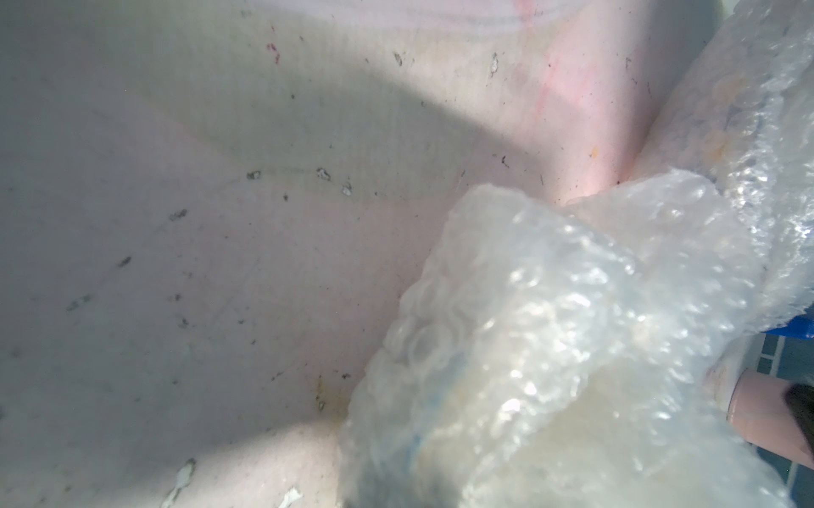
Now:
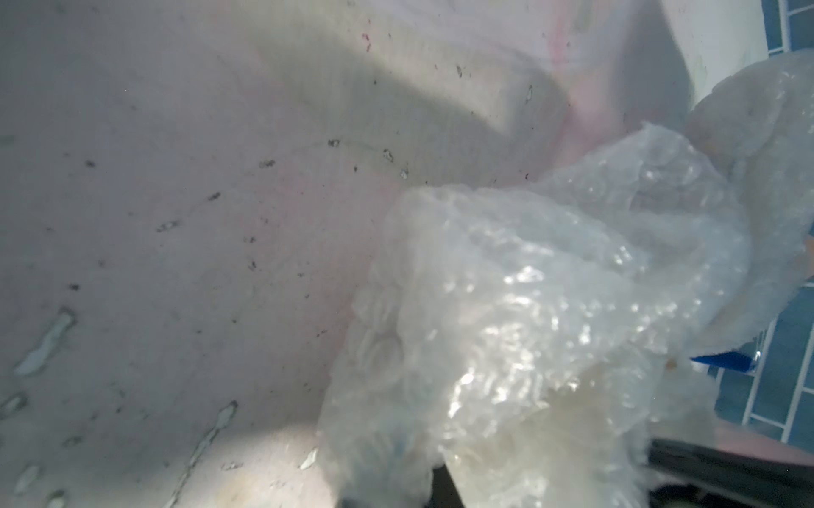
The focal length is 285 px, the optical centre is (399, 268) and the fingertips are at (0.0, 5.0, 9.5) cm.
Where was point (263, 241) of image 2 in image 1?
[190, 296]
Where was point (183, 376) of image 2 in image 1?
[129, 446]
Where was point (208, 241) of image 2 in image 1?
[128, 308]
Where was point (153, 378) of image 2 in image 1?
[97, 453]
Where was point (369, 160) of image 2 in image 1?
[300, 184]
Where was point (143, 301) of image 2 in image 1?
[69, 382]
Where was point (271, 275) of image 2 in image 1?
[208, 328]
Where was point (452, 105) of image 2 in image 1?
[395, 100]
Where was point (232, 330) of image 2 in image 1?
[174, 391]
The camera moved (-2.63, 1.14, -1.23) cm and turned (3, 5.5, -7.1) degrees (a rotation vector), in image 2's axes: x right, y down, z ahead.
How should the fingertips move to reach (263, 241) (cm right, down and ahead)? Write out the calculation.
In image 1: (190, 296)
Lens distortion: small
Corrected for the turn = (190, 296) rotated by (-3, -5.5, 7.1) degrees = (141, 284)
Disparity in x = 141 - 263 = -122 px
Pixels from centre = 141 - 399 = -258 px
Depth = (focal length * move right - pixels from centre * move ahead) / disparity = (285 * (-2.63) - (-258) * (-1.23)) / (-122) = (-749.55 - 317.34) / (-122) = -1066.89 / (-122) = 8.7 cm
Right of the camera = (x - centre x) * depth / focal length = (263 - 399) * 8.7 / 285 = -4.2 cm
Down from the camera = (y - centre y) * depth / focal length = (241 - 268) * 8.7 / 285 = -0.8 cm
Offset = (right, down, depth) - fingertips = (-4.2, -0.8, 8.7) - (0.0, 5.0, 9.5) = (-4.2, -5.8, -0.8) cm
Between the fingers? no
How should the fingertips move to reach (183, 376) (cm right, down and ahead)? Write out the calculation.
In image 1: (129, 446)
Lens distortion: small
Corrected for the turn = (129, 446) rotated by (-3, -5.5, 7.1) degrees = (36, 447)
Disparity in x = 36 - 183 = -147 px
Pixels from centre = 36 - 399 = -363 px
Depth = (focal length * move right - pixels from centre * move ahead) / disparity = (285 * (-2.63) - (-363) * (-1.23)) / (-147) = (-749.55 - 446.49) / (-147) = -1196.04 / (-147) = 8.1 cm
Right of the camera ~ -6.2 cm
Down from the camera ~ 2.9 cm
Offset = (right, down, depth) - fingertips = (-6.2, 2.9, 8.1) - (0.0, 5.0, 9.5) = (-6.2, -2.1, -1.4) cm
Between the fingers? no
